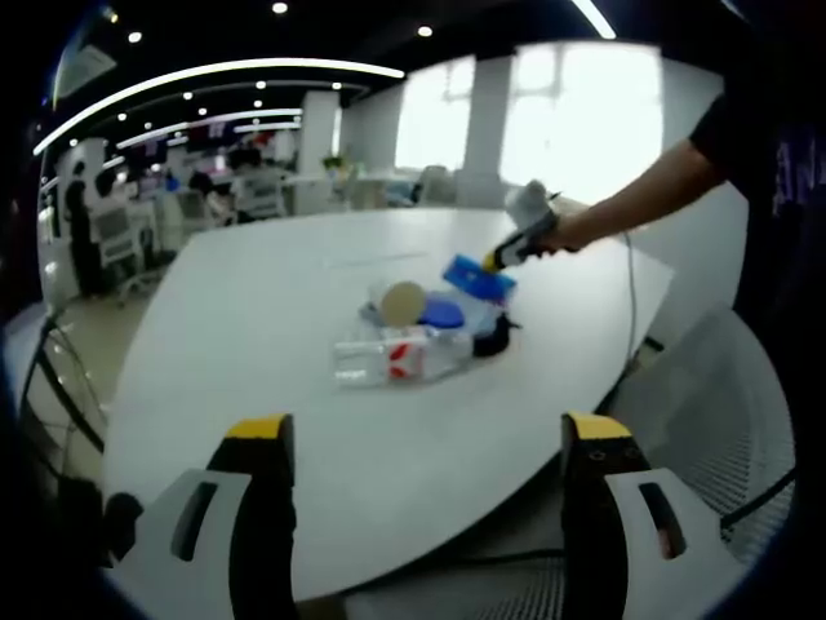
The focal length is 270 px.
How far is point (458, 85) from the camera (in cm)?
291.5
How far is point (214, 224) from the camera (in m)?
1.754
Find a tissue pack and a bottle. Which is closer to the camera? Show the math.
Tissue pack: at (478, 277), depth ≈ 50.4 cm
Bottle: at (387, 361), depth ≈ 31.0 cm
Comparison: 31.0 < 50.4
Closer to the camera: bottle
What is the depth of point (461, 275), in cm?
51.5
